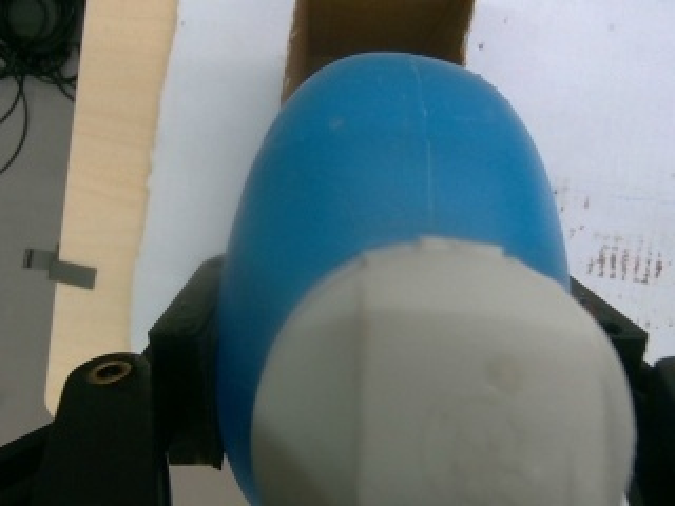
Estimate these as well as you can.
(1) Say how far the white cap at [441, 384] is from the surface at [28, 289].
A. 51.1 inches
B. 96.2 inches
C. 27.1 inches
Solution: A
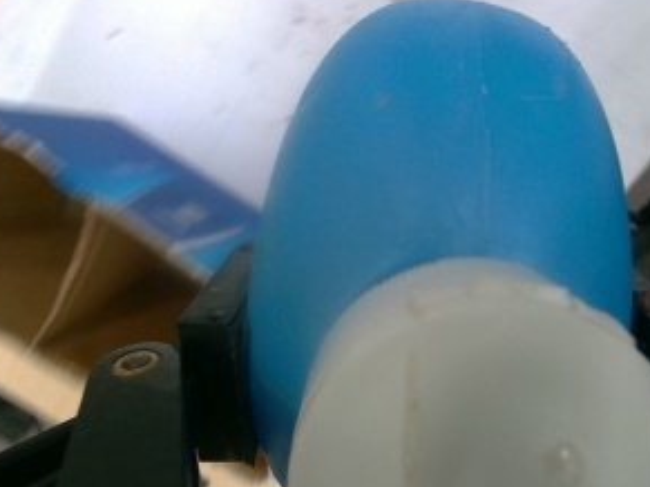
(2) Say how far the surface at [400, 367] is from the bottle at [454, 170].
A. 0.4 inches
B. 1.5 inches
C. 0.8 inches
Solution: B
